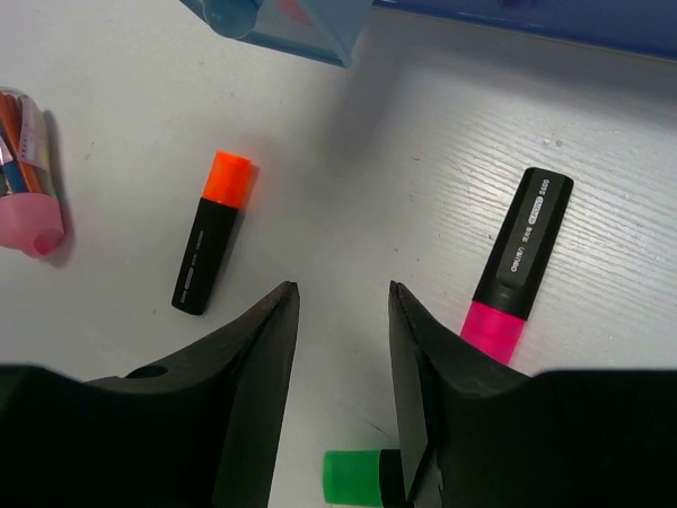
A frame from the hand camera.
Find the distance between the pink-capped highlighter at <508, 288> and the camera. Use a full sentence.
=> From where the picture was taken, the pink-capped highlighter at <508, 288> is about 0.210m away.
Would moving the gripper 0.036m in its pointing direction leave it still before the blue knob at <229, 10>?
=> yes
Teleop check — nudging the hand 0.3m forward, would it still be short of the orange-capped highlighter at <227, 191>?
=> no
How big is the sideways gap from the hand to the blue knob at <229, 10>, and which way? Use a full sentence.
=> Taken left-right from the claw, the blue knob at <229, 10> is located 0.041m left.
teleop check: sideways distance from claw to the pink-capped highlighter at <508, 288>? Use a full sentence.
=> To line the gripper up with the pink-capped highlighter at <508, 288>, it needs to move 0.076m right.
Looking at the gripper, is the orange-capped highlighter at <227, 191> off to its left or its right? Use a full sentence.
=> To grasp the orange-capped highlighter at <227, 191>, the jaws have to slide left.
